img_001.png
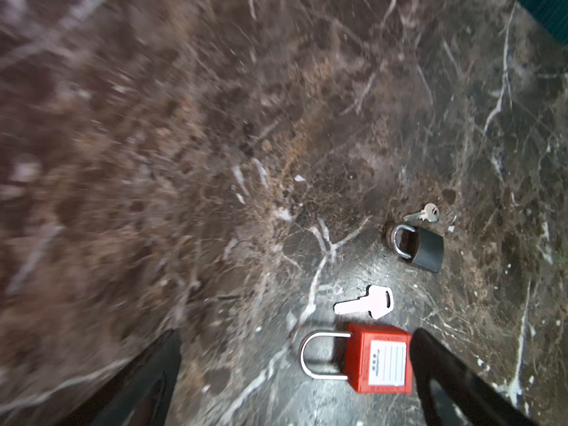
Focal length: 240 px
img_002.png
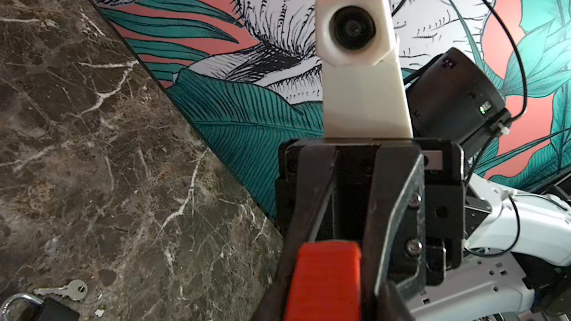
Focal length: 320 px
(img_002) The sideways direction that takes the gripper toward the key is left.
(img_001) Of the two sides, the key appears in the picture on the right.
